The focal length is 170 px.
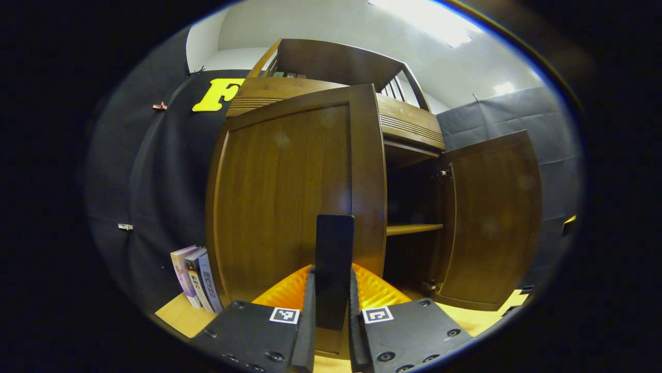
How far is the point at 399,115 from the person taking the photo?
371mm

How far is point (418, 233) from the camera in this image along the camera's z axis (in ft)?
1.592

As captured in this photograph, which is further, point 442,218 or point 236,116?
point 442,218

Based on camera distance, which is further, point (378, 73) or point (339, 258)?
point (378, 73)

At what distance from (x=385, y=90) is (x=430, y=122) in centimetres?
54.9

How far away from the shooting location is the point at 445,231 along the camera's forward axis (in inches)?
14.62

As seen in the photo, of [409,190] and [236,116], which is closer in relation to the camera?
[236,116]

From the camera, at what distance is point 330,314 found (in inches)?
3.97

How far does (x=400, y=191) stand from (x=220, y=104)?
40.45 inches

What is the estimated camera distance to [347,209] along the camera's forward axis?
0.160 metres

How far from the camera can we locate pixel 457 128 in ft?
3.139

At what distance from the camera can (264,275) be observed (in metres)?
0.176

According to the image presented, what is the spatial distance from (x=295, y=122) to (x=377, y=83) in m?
0.819

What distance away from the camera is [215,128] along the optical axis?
2.118 feet

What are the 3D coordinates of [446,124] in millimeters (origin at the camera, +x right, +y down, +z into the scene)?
(999, -616, 1055)

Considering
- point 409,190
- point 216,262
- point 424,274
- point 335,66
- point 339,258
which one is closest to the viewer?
point 339,258

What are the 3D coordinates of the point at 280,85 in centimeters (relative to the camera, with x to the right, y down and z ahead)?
(-11.4, -27.3, 30.5)

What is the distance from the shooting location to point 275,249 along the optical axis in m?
0.176

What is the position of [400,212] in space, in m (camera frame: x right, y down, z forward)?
(0.273, 0.103, 0.584)

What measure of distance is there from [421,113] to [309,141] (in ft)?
1.389

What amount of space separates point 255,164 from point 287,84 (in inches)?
10.36

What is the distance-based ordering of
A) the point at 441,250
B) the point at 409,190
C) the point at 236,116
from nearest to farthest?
the point at 236,116 < the point at 441,250 < the point at 409,190

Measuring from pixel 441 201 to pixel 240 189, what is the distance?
1.611 feet
